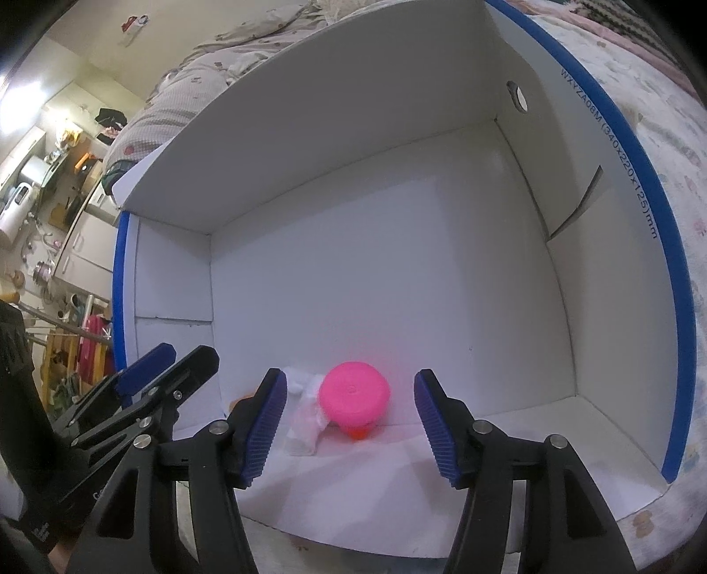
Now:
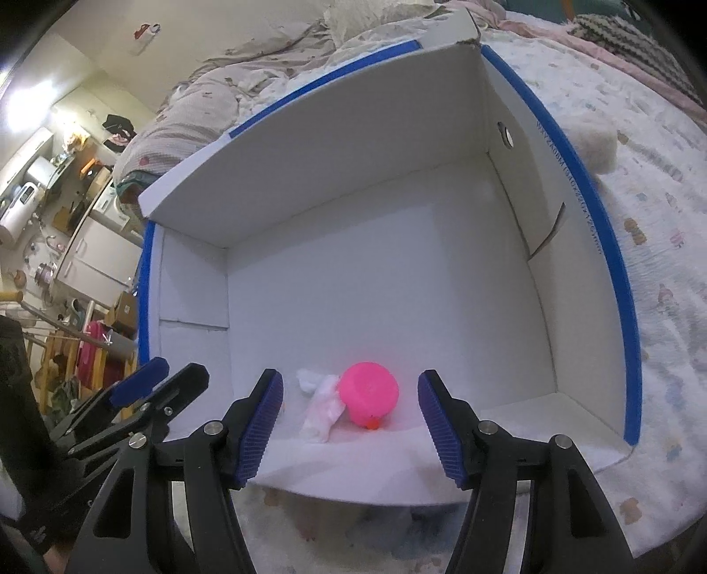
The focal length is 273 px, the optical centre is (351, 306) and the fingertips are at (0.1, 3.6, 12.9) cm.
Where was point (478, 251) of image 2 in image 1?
[489, 231]
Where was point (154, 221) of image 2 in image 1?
[128, 210]
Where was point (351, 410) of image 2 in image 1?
[337, 417]
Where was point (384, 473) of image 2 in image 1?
[377, 491]
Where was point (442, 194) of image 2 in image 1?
[446, 165]
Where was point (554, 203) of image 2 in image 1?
[585, 169]
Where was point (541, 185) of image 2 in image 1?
[565, 150]
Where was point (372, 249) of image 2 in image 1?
[365, 230]
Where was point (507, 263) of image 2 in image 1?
[522, 246]
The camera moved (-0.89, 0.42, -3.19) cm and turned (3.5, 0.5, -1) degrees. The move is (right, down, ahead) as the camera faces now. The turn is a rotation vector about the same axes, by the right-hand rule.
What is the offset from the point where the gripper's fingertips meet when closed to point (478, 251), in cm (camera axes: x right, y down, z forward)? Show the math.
Match in image 1: (489, 231)
Lens distortion: too large to triangulate
Depth by eye ≈ 19.7 cm
Right of the camera ≈ 10.1 cm
Down from the camera ≈ -4.4 cm
Offset = (right, down, depth) - fingertips = (10.1, -4.4, 19.7) - (0.1, 3.6, 12.9) = (10.0, -8.0, 6.8) cm
If I closed now, would that point be between the fingertips? no
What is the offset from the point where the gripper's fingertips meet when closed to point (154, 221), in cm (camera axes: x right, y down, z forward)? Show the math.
Match in image 1: (128, 210)
Lens distortion: too large to triangulate
Depth by eye ≈ 22.5 cm
Right of the camera ≈ -21.1 cm
Down from the camera ≈ -9.1 cm
Offset = (right, down, depth) - fingertips = (-21.1, -9.1, 22.5) - (0.1, 3.6, 12.9) = (-21.2, -12.7, 9.6) cm
If I closed now, would that point be between the fingertips? no
